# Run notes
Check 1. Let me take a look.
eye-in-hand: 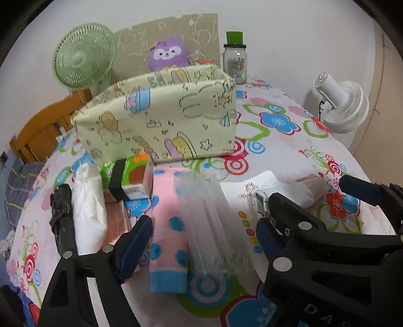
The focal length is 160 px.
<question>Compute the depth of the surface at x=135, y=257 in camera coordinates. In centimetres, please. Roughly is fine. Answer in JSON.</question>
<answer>{"value_cm": 8}</answer>
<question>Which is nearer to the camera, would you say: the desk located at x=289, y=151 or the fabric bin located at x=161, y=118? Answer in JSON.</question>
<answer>{"value": "fabric bin"}</answer>
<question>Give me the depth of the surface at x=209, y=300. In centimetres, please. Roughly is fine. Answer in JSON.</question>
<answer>{"value_cm": 9}</answer>
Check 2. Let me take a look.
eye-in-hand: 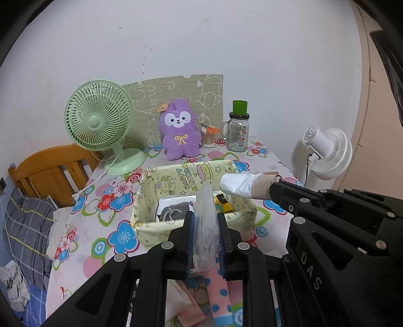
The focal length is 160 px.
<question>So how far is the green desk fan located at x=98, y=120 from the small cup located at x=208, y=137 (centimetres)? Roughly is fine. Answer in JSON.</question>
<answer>{"value_cm": 39}</answer>
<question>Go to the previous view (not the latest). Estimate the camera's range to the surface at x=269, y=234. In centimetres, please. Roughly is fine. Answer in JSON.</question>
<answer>{"value_cm": 8}</answer>
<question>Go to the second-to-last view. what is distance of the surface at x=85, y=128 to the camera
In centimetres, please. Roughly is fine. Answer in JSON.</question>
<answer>{"value_cm": 14}</answer>
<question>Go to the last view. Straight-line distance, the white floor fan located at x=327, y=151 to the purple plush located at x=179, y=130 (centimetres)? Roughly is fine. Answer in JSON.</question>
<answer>{"value_cm": 69}</answer>
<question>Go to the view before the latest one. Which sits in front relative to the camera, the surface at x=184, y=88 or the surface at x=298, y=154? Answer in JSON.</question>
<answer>{"value": "surface at x=184, y=88"}</answer>
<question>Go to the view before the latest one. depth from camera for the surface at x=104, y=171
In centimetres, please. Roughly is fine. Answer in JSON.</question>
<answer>{"value_cm": 16}</answer>
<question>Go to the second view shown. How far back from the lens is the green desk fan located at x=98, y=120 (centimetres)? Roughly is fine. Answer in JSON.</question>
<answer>{"value_cm": 32}</answer>
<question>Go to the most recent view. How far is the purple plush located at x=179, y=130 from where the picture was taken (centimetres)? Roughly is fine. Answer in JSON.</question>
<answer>{"value_cm": 50}</answer>
